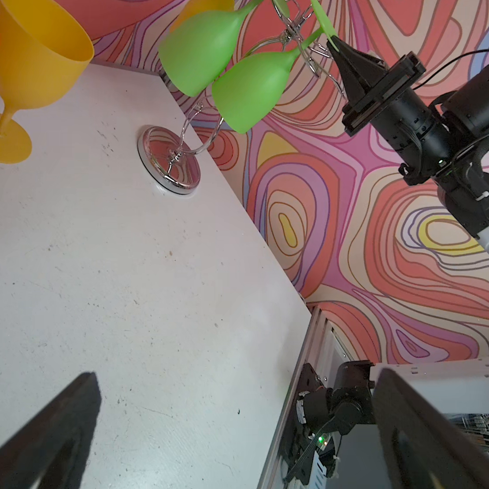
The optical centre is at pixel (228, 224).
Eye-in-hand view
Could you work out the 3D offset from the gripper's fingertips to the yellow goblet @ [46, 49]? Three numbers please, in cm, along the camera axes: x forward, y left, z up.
(17.3, 16.8, 19.6)
